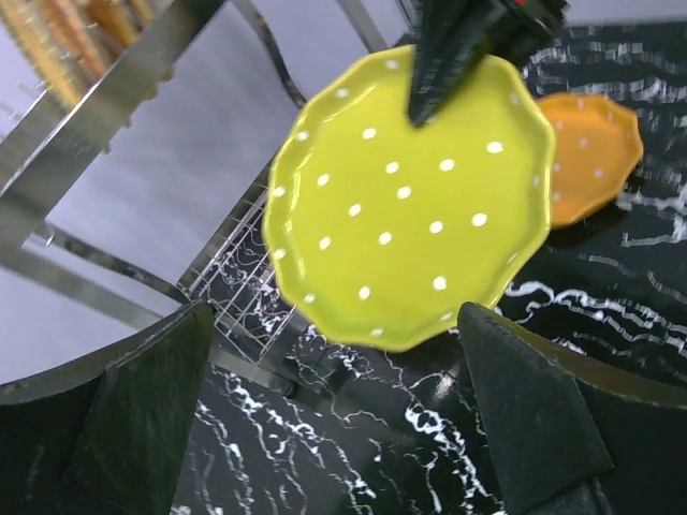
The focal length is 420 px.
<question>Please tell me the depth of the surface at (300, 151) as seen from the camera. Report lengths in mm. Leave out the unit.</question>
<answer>310</answer>
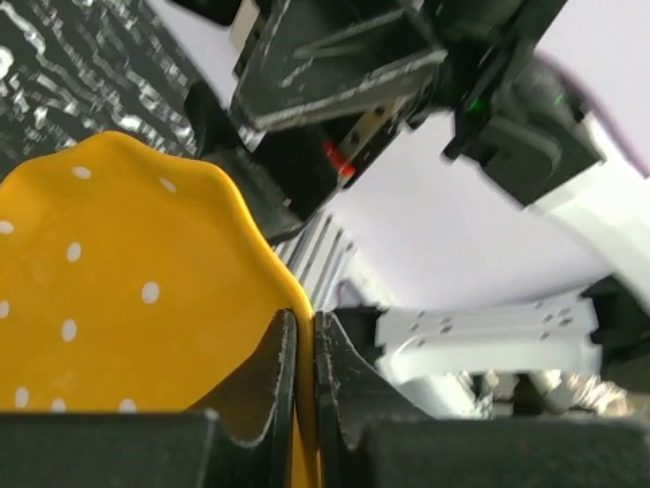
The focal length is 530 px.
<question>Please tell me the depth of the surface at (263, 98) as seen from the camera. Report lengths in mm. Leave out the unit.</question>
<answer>159</answer>
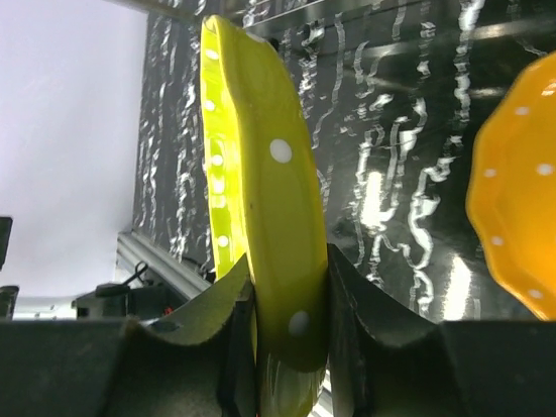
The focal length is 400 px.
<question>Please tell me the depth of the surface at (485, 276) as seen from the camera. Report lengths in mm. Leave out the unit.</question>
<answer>293</answer>
